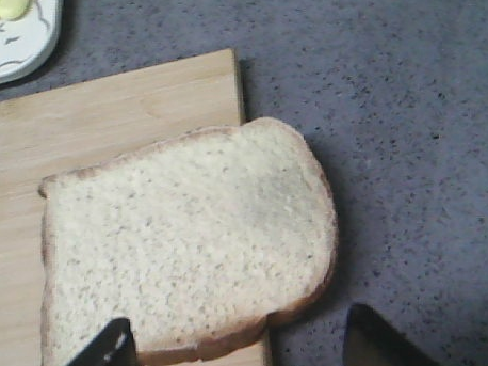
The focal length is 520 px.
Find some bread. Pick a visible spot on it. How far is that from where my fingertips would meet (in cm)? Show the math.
Where the fingertips would meet: at (247, 351), depth ~ 11.7 cm
Bread: at (198, 236), depth ~ 23.6 cm
Forward = object depth - fingertip depth = 23.6 - 11.7 = 11.9 cm
Right of the fingertips ~ -1.9 cm
Down from the fingertips ~ -1.9 cm
Distance = sqrt(forward**2 + right**2 + down**2) = sqrt(11.9**2 + (-1.9)**2 + (-1.9)**2) = 12.2 cm
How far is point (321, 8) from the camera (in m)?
0.328
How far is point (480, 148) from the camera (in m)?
0.259
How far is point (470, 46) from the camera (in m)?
0.288
